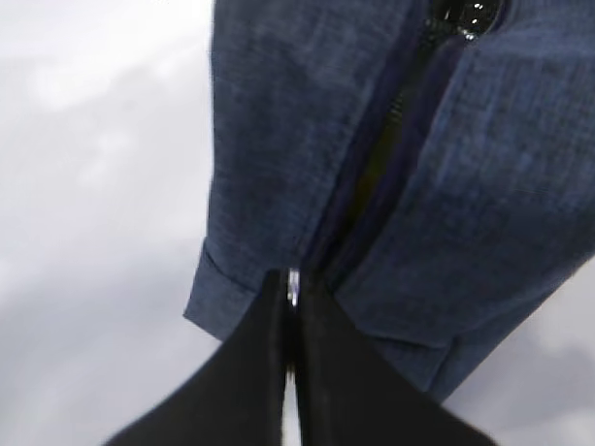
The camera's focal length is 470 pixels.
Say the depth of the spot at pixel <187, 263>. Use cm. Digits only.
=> 28.7
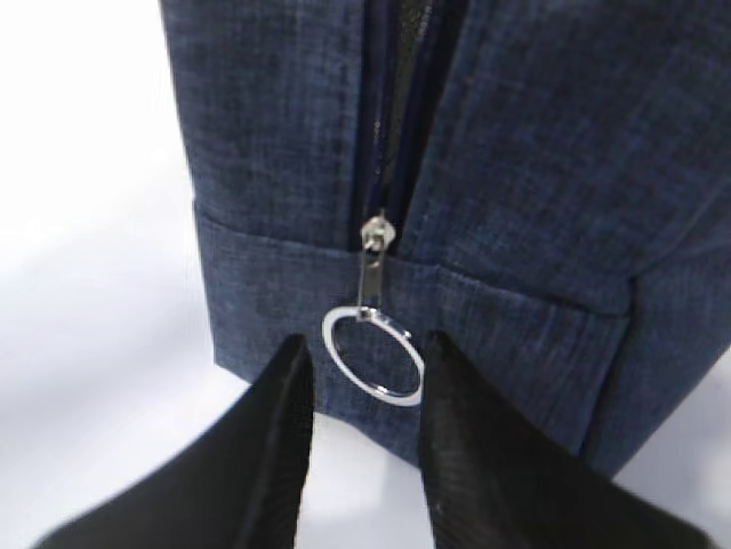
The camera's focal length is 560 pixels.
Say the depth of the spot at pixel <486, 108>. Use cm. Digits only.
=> 9.6
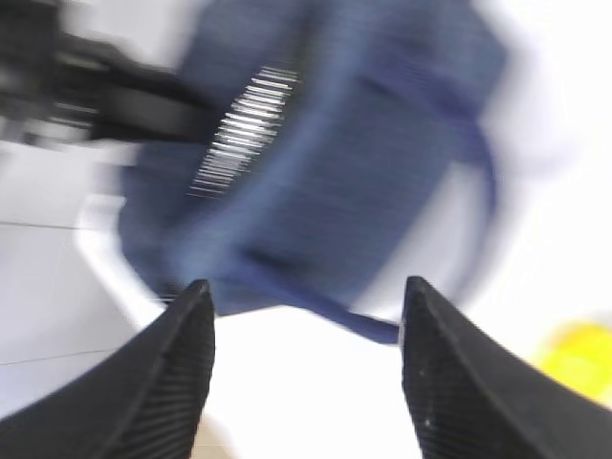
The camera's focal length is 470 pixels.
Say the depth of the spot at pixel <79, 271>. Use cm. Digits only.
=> 95.0
